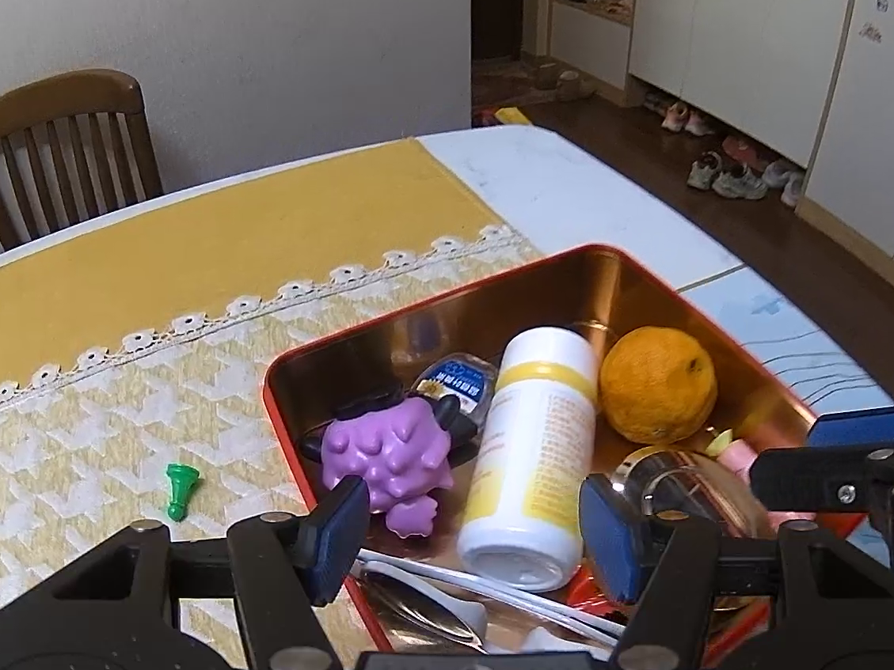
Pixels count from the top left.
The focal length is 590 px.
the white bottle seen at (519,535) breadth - 0.042 meters.
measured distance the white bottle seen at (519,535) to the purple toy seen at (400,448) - 0.055 meters.
